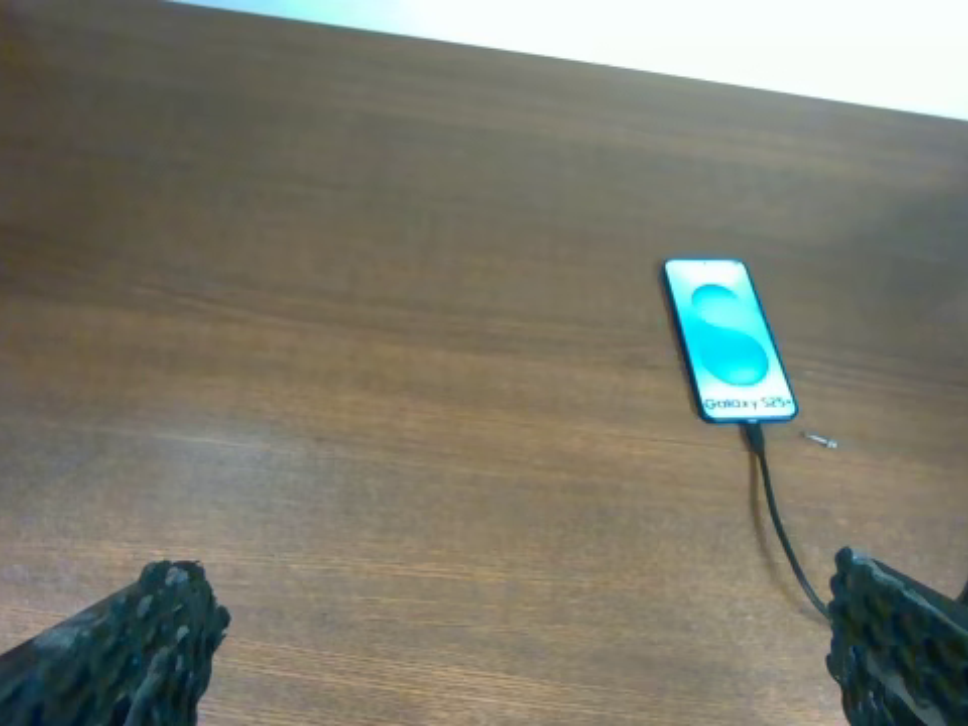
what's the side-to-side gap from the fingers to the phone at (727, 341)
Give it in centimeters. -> right 15.4
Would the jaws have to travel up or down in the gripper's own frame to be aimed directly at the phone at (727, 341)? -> down
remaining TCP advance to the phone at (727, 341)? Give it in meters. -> 0.399
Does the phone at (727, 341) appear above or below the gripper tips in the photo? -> above
